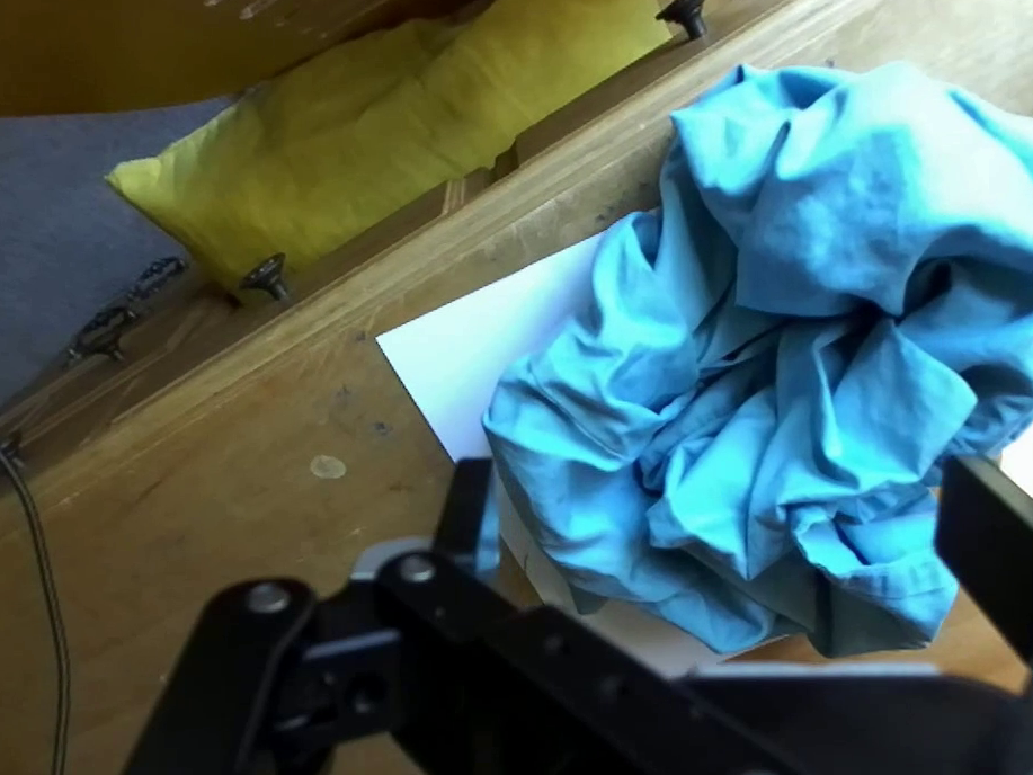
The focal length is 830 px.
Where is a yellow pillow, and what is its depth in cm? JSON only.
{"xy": [395, 113], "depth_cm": 62.0}
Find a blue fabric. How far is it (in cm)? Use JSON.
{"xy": [885, 282], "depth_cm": 28.4}
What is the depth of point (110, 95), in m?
0.46
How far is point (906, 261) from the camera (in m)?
0.28
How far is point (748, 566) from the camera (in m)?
0.34
